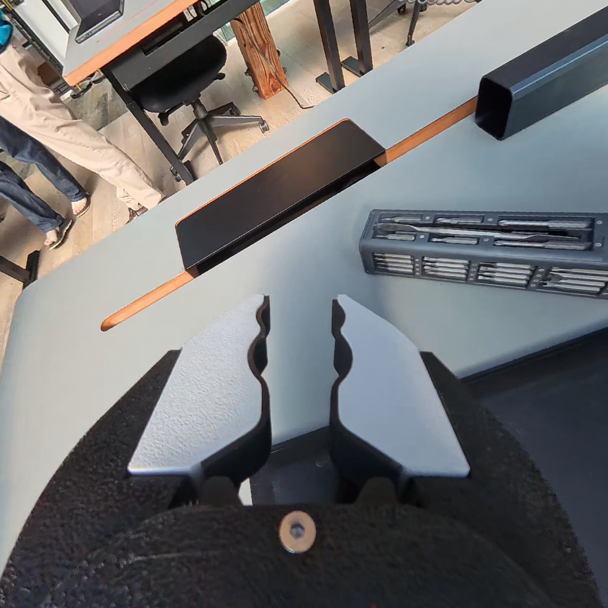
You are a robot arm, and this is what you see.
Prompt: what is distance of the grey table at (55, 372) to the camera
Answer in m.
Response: 0.334 m.

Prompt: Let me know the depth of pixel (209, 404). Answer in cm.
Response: 7.4 cm.

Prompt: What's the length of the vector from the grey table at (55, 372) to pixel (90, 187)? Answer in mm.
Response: 2766 mm.

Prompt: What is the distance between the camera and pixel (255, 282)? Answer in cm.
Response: 30.3 cm.

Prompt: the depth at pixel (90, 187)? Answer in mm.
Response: 2479 mm.

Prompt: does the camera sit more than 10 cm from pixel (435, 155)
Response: Yes.

